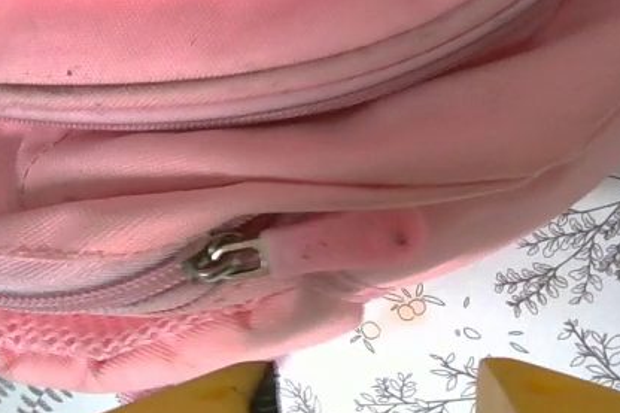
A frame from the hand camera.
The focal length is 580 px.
Q: Quick one: depth of the metal zipper slider seen at (x=228, y=257)? A rough figure will do.
A: I'd estimate 11 cm.
Q: Which way should I jog the tool to line it up with the metal zipper slider seen at (x=228, y=257), left or right?
A: Left.
